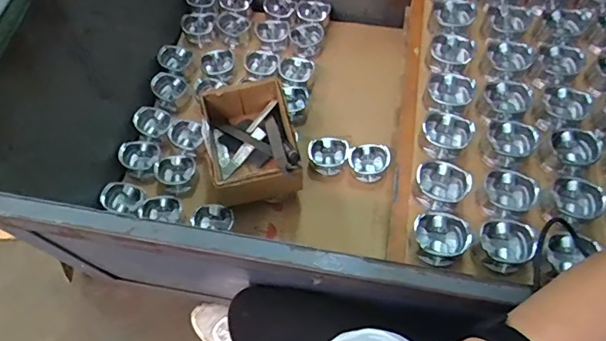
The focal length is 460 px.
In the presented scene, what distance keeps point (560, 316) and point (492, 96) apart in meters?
0.462

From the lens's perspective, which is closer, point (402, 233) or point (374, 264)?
point (374, 264)

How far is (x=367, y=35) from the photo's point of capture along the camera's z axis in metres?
1.043

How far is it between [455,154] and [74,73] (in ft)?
1.976

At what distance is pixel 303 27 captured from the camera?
39.91 inches

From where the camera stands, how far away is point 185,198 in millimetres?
873

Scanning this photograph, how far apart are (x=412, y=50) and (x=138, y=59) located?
0.525 metres

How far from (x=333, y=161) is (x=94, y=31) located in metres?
0.472

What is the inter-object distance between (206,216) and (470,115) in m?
0.490

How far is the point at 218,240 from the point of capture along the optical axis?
0.434m

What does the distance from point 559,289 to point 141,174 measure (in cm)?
73.6

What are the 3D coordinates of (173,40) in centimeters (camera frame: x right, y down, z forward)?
(-28.6, -28.9, 102.5)

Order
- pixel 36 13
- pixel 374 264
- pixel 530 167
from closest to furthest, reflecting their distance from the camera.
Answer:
pixel 374 264
pixel 36 13
pixel 530 167

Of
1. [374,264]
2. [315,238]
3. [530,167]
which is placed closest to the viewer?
[374,264]

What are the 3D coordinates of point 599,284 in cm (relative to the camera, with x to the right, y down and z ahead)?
(22.8, 8.7, 35.5)

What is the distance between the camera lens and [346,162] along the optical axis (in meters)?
0.886

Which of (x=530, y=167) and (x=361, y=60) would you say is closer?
(x=530, y=167)

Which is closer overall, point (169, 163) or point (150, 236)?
point (150, 236)

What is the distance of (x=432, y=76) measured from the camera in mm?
758

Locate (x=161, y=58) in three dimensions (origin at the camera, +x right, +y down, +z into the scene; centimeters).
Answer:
(-30.0, -23.8, 97.8)

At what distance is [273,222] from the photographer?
2.833 feet

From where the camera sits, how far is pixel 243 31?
39.88 inches

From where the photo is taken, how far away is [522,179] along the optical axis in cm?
66.6
